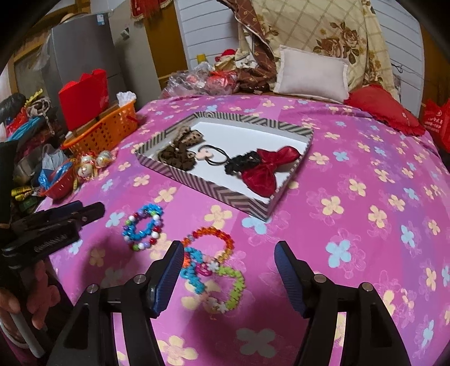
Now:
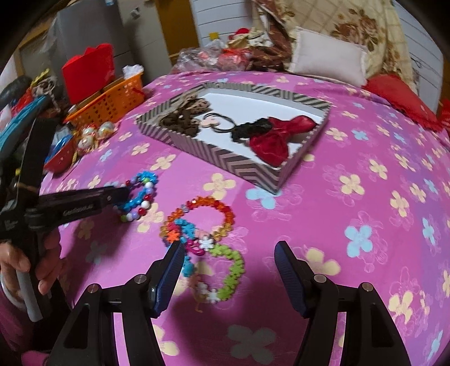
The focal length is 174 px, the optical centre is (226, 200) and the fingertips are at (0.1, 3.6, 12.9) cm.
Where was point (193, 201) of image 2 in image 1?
[198, 231]
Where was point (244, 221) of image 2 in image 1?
[242, 246]
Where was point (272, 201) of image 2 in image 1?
[263, 227]
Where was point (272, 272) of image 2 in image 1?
[269, 285]
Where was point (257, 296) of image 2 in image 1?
[257, 305]
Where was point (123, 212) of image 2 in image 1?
[134, 242]
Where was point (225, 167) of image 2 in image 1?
[222, 199]
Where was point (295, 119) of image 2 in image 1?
[281, 150]
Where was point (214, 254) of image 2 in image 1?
[220, 274]
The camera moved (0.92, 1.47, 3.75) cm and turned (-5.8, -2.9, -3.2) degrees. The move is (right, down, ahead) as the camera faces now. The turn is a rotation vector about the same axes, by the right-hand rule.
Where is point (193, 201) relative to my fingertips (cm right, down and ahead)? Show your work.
Match in image 1: (198, 231)
Lens distortion: small
With the camera's turn undone = (198, 231) rotated by (5.8, 2.9, 3.2) degrees = (206, 212)
Disparity in x = 206 - 193 = 13 px
Pixels from centre = 206 - 226 = -20 px
Depth = (focal length * move right - pixels from centre * move ahead) / disparity = (174 * 0.92 - (-20) * 3.75) / 13 = (160.08 - (-75)) / 13 = 235.08 / 13 = 18.1 cm
Right of the camera = (x - centre x) * depth / focal length = (193 - 226) * 18.1 / 174 = -3.4 cm
Down from the camera = (y - centre y) * depth / focal length = (201 - 200) * 18.1 / 174 = 0.1 cm
Offset = (right, down, depth) - fingertips = (-3.4, 0.1, 18.1) - (0.1, 3.6, 12.9) = (-3.5, -3.5, 5.2) cm
Would closing now pinch that exact spot? no
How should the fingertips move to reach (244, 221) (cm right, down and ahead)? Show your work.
Match in image 1: (242, 246)
Lens distortion: small
With the camera's turn undone = (242, 246) rotated by (5.8, 2.9, 3.2) degrees = (248, 229)
Disparity in y = 229 - 221 = 8 px, too small to triangulate
Estimated depth ~ 17.0 cm
Right of the camera = (x - centre x) * depth / focal length = (244 - 226) * 17.0 / 174 = 1.8 cm
Down from the camera = (y - centre y) * depth / focal length = (221 - 200) * 17.0 / 174 = 2.1 cm
Offset = (right, down, depth) - fingertips = (1.8, 2.1, 17.0) - (0.1, 3.6, 12.9) = (1.7, -1.5, 4.1) cm
Would closing now pinch that exact spot? no
